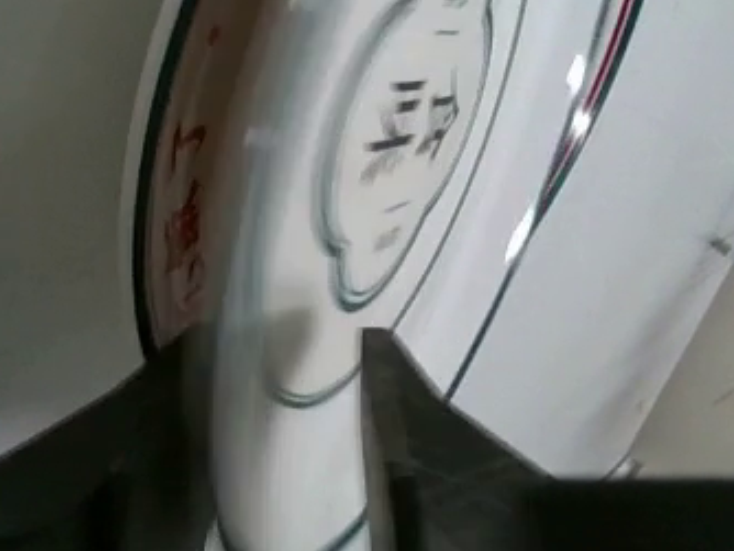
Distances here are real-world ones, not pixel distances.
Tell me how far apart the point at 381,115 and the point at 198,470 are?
0.069 metres

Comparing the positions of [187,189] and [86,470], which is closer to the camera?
[86,470]

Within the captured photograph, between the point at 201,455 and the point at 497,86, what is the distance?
0.122 meters

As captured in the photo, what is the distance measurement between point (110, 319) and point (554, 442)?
1.612 feet

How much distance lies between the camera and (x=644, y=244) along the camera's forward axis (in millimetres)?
515

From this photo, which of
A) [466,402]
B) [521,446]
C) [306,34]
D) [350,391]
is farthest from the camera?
[521,446]

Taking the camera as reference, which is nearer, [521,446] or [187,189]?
[187,189]

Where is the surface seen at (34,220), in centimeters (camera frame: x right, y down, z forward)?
(-5.0, -0.8, 12.7)

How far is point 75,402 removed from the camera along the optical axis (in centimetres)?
15.7

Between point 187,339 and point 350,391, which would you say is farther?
point 350,391

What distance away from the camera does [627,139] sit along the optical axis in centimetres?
37.2

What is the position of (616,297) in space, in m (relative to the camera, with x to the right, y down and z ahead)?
(0.149, 0.013, 0.526)

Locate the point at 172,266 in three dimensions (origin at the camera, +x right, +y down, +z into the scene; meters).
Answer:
(-0.029, -0.001, 0.128)

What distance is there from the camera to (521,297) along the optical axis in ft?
1.181

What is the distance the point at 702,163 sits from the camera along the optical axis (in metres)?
0.534

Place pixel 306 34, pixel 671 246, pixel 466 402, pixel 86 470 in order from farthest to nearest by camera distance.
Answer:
1. pixel 671 246
2. pixel 466 402
3. pixel 306 34
4. pixel 86 470

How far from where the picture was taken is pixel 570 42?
0.238 meters

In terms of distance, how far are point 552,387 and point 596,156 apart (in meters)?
0.190

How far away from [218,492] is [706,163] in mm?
476

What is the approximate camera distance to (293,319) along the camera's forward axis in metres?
0.151

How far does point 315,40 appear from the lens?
12.5cm

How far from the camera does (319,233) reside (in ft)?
0.491

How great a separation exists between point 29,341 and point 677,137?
38.5 cm
